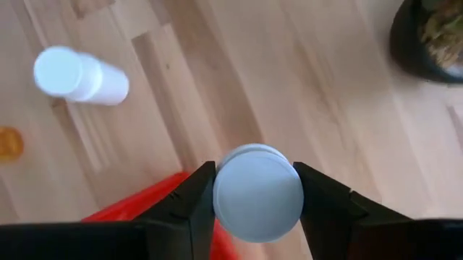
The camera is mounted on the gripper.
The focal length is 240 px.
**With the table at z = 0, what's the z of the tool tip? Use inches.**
about 5.0 inches

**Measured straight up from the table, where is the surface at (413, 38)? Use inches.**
about 2.1 inches

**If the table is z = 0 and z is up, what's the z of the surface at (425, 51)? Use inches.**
about 2.2 inches

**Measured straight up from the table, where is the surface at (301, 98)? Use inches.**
about 0.0 inches

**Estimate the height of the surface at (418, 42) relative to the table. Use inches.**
about 2.2 inches

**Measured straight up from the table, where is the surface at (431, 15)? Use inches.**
about 2.8 inches

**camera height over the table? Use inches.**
about 9.3 inches

